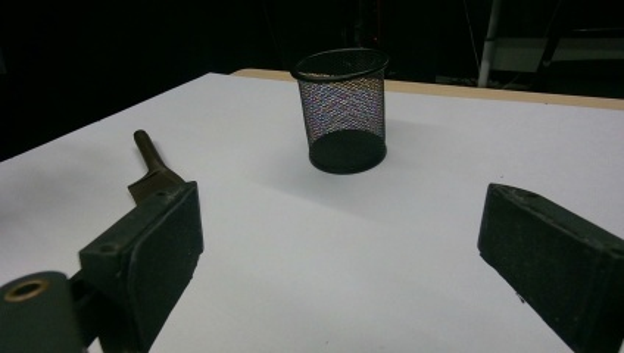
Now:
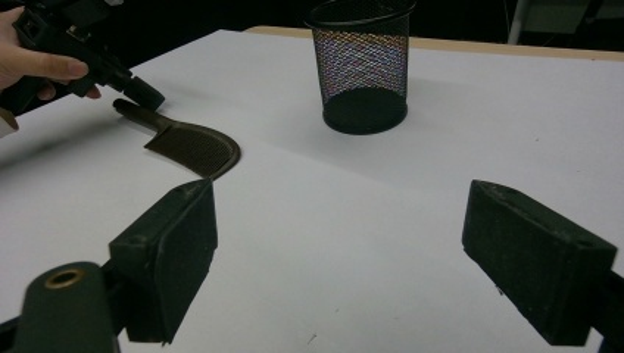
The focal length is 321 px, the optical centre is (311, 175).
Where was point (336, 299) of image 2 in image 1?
[326, 332]
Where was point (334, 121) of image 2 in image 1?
[320, 161]
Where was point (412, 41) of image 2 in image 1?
[387, 85]
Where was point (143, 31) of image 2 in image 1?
[131, 71]
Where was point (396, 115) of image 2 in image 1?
[377, 155]
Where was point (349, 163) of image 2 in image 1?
[334, 202]
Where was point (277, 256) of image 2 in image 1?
[269, 293]
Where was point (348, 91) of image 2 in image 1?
[332, 134]
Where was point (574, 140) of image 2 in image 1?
[535, 176]
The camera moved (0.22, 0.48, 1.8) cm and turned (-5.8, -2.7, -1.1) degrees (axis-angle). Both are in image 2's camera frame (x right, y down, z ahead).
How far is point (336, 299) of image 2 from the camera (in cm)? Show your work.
Match in image 1: (326, 332)
Lens distortion: small
With the camera's turn undone = (326, 332) rotated by (5.8, 2.7, 1.1) degrees = (338, 294)
Parallax in y = 294 - 299 = -5 px, too small to triangulate
Estimated depth ≈ 17.6 cm
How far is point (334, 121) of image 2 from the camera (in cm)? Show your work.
Match in image 1: (320, 161)
Lens distortion: small
With the camera's turn undone = (320, 161) rotated by (5.8, 2.7, 1.1) degrees = (336, 128)
Parallax in y = 128 - 121 = 7 px, too small to triangulate
Estimated depth ≈ 29.8 cm
